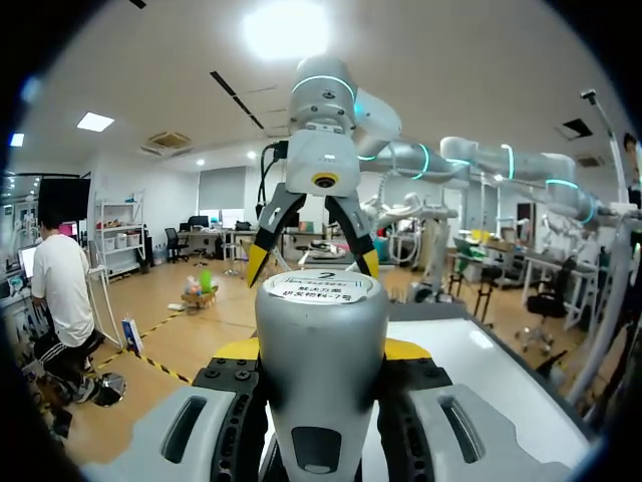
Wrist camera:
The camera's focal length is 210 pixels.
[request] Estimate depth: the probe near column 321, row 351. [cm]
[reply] 6.1
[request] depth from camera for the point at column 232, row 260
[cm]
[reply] 444.1
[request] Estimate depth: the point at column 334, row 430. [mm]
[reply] 65
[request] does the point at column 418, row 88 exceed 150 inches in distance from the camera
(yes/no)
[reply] no
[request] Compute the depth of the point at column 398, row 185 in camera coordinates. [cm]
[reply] 462.2
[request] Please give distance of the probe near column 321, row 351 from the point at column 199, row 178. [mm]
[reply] 6547
